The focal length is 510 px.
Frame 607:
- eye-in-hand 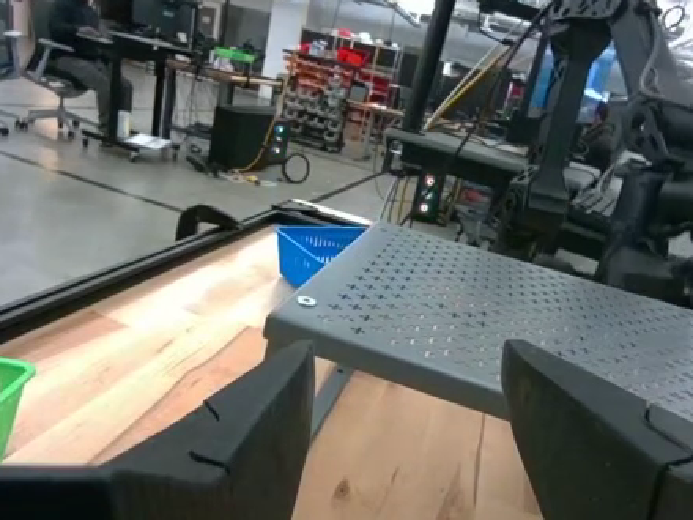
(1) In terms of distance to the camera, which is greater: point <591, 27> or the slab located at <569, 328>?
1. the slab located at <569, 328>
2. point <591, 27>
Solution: 2
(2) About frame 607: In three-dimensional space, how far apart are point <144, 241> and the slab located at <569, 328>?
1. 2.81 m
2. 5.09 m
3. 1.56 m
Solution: 1
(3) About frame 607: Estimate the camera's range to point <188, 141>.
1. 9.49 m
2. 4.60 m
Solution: 2
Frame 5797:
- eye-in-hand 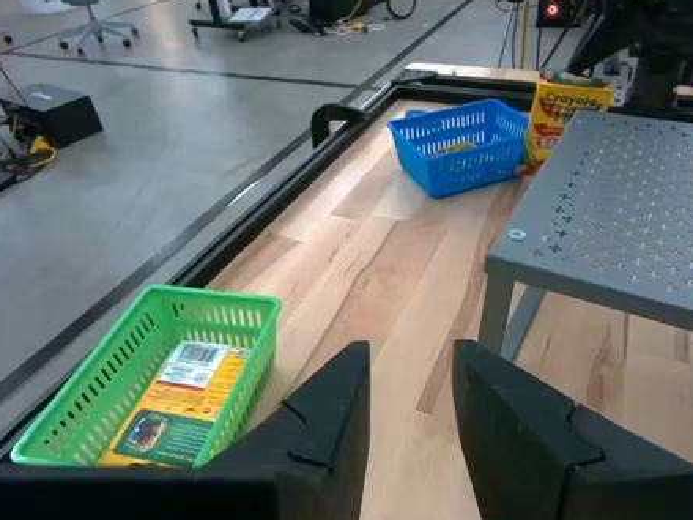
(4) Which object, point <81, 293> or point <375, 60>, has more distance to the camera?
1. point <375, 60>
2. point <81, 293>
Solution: 1
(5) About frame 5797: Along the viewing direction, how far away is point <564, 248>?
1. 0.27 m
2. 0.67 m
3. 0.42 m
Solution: 1
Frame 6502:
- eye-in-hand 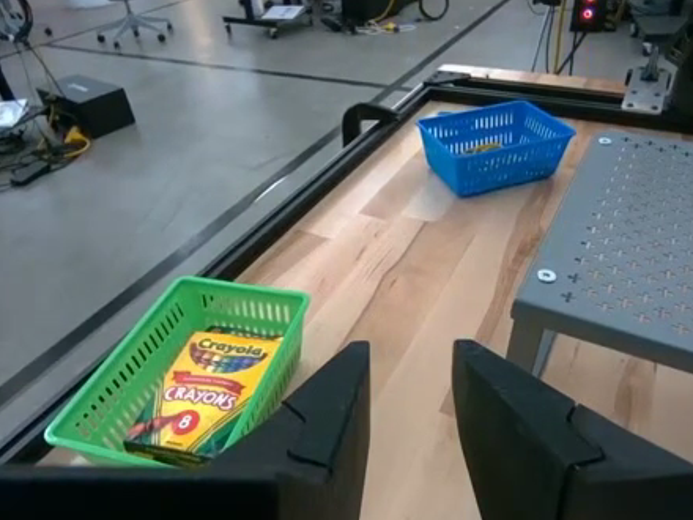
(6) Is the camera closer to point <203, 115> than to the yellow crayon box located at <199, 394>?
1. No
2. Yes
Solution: 1
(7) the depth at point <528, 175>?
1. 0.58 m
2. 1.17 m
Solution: 1
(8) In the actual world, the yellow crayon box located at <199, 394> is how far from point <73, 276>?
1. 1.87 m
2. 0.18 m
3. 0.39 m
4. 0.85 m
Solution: 1
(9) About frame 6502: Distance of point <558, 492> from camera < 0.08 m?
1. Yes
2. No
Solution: 1
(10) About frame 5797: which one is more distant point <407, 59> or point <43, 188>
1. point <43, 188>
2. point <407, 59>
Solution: 2
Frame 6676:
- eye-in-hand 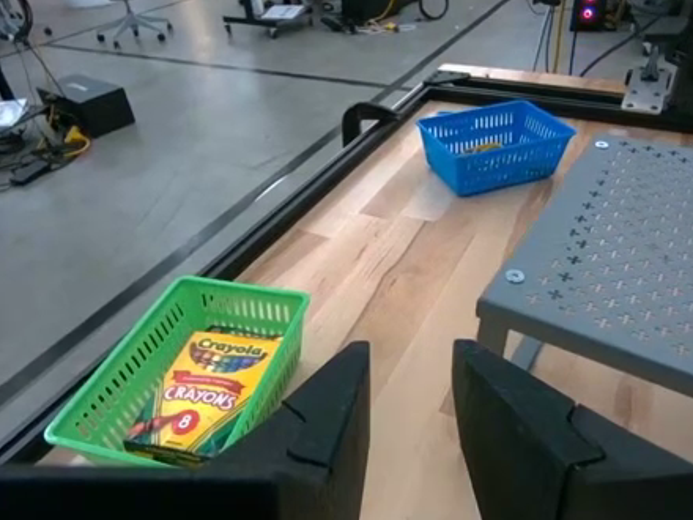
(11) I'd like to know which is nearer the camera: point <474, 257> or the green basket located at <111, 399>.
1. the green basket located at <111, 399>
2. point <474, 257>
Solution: 1
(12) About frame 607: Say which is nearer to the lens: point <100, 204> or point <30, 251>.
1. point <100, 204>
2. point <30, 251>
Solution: 2
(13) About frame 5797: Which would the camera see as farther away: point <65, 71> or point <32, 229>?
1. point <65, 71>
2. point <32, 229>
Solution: 1
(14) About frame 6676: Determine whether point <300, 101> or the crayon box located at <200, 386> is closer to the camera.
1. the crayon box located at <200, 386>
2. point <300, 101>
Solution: 1
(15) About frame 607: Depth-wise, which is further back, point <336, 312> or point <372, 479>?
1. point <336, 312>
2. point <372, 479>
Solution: 2
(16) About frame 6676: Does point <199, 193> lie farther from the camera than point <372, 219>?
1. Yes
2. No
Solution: 1
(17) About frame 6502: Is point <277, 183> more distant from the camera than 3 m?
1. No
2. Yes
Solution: 1
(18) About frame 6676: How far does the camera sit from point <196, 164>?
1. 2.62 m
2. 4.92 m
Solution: 1
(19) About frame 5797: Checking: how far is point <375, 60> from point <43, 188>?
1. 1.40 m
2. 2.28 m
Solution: 2
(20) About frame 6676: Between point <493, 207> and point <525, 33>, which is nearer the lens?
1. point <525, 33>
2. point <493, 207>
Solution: 2
